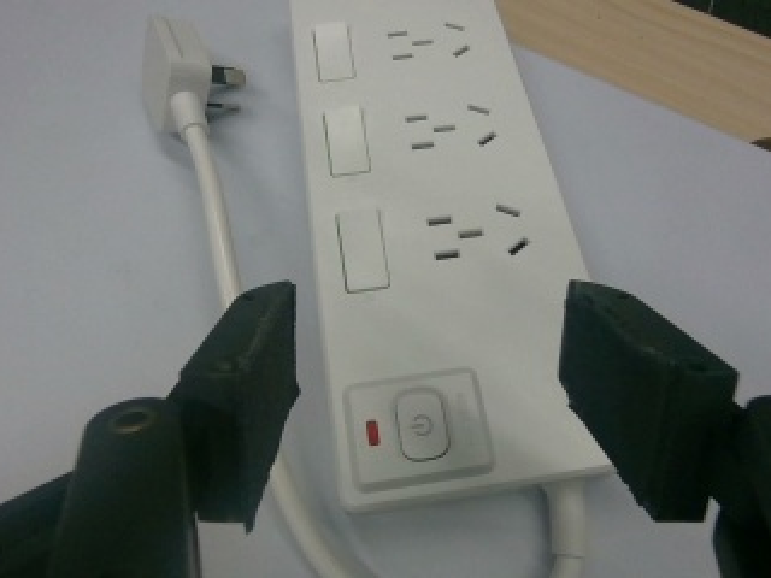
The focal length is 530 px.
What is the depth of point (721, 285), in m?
0.186
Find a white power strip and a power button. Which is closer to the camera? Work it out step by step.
White power strip: at (449, 258), depth ≈ 16.5 cm
Power button: at (420, 403), depth ≈ 14.4 cm
Depths: 14.4 < 16.5
Answer: power button
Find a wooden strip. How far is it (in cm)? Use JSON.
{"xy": [760, 90], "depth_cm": 25.0}
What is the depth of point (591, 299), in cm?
9.0
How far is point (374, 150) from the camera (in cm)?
18.3
